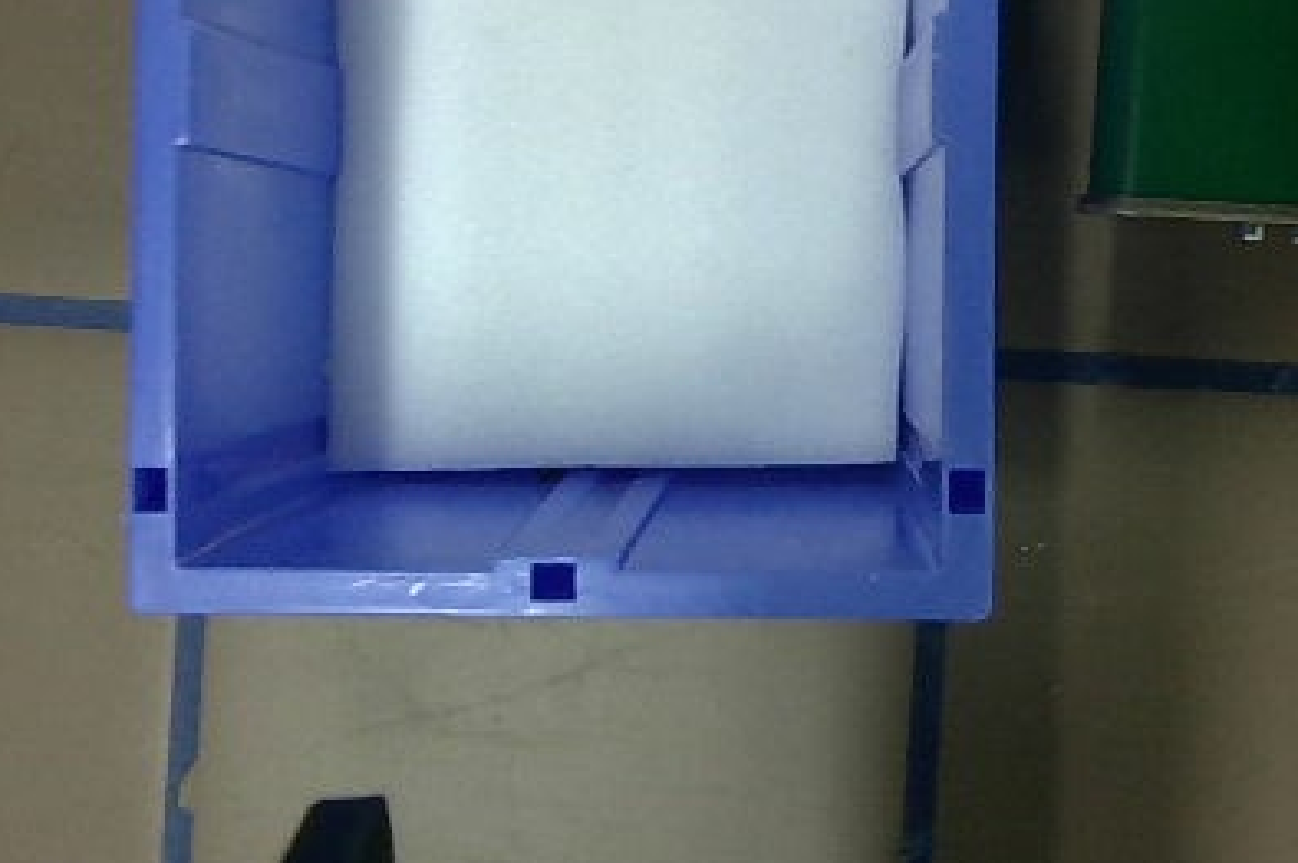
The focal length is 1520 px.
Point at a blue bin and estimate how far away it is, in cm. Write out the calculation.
Location: (242, 518)
Endpoints: (138, 45), (991, 56)
Apparent size = √((991 - 138)² + (56 - 45)²) = 853 px
Actual size ≈ 19.6 cm
Distance = focal length × actual size / apparent size = 1520 × 19.6 / 853 = 34.9 cm
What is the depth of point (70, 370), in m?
0.495
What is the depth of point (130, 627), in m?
0.495
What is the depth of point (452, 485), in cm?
45.5
